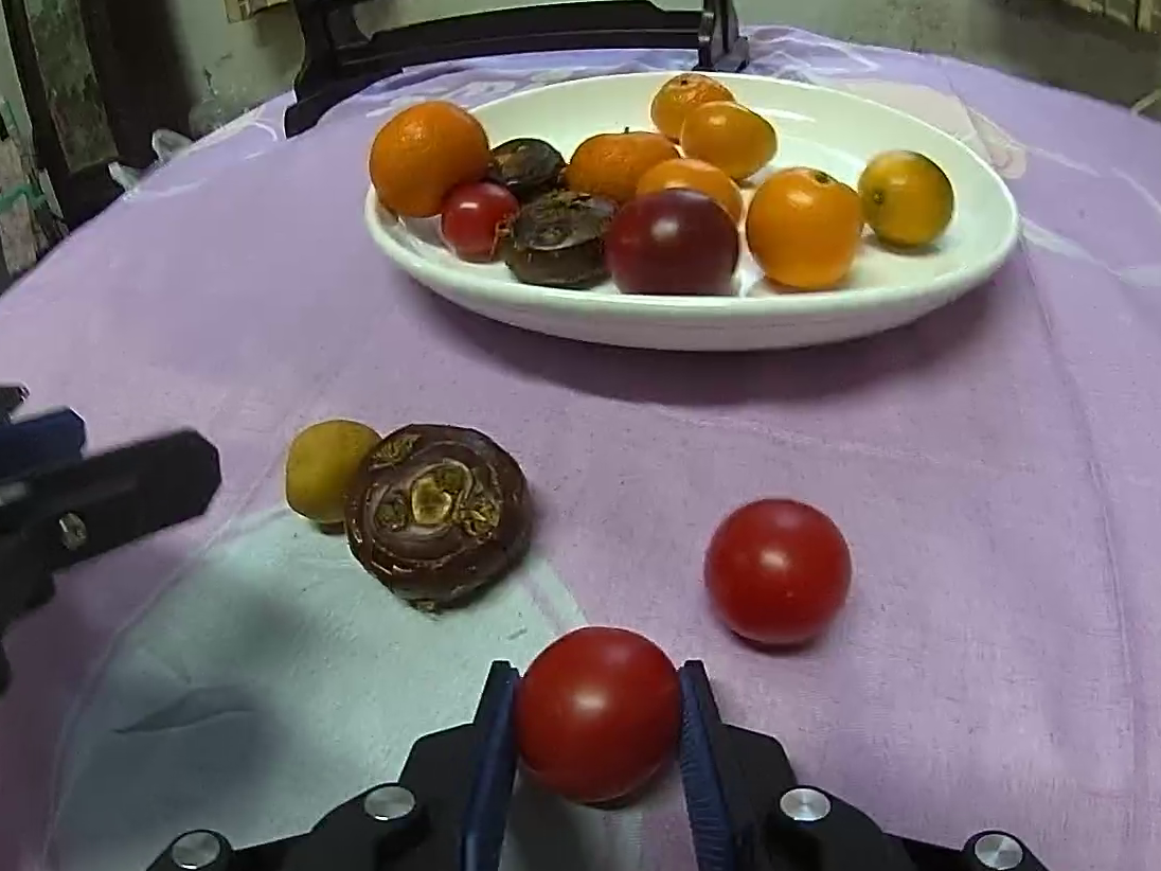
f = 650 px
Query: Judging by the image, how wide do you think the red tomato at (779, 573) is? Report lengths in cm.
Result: About 2.9 cm
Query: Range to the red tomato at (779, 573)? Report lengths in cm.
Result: About 11.6 cm
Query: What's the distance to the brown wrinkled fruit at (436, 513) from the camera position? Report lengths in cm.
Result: About 13.8 cm
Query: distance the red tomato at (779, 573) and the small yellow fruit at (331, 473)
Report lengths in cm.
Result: About 10.6 cm
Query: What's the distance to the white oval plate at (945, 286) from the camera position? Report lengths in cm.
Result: About 14.8 cm
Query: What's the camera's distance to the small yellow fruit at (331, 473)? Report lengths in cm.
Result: About 14.9 cm
